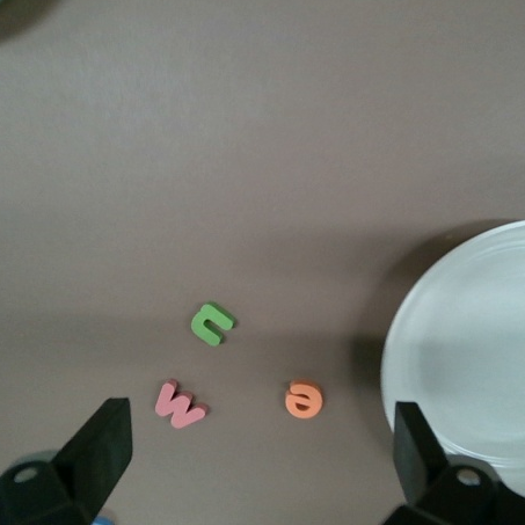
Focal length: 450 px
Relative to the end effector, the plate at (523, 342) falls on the right.
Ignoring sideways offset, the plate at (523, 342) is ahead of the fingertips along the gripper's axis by 5.3 inches.
